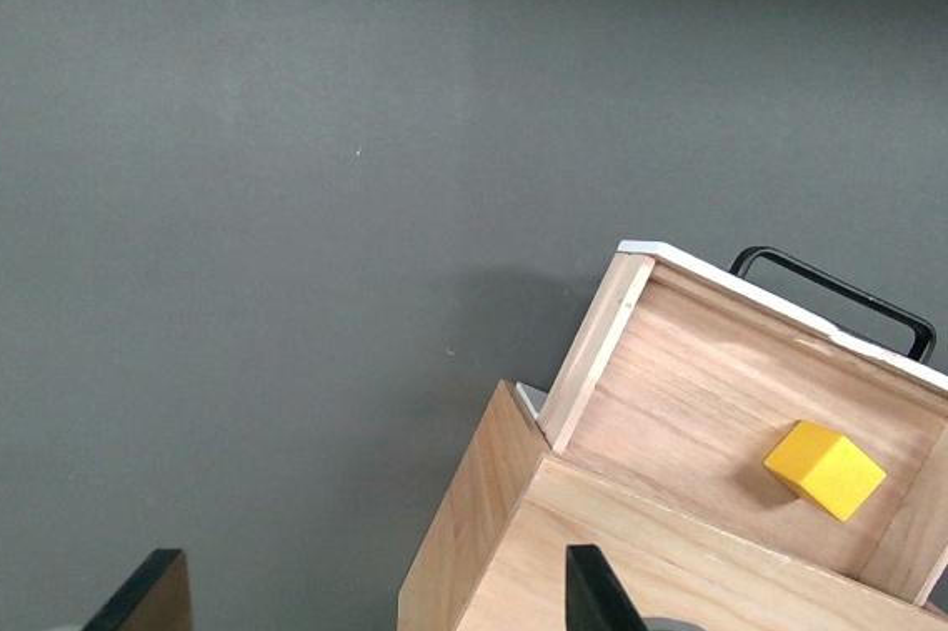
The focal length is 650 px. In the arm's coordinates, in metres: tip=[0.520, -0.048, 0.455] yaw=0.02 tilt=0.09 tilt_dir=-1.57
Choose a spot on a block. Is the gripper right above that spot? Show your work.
Block: at (817, 462)
Going straight down, the gripper lands at: (410, 324)
Error right in the picture ~ 0.302 m
Error up in the picture ~ -0.085 m
Picture right, in the arm's axes = (cos(yaw), sin(yaw)) = (cos(0.02), sin(0.02)) = (1.000, 0.020)
Picture up, in the arm's axes = (-sin(yaw), cos(yaw)) = (-0.020, 1.000)
Move = error right * picture right + error up * picture up = 0.302 * (1.000, 0.020) + (-0.085) * (-0.020, 1.000) = (0.304, -0.079) m
Goal = tip + move = (0.520, -0.048) + (0.304, -0.079) = (0.824, -0.127) m
Distance to move = sqrt(0.304**2 + (-0.079)**2) = 0.314 m
Lined up (within 0.02 m)? 0.314 >= 0.02, so no
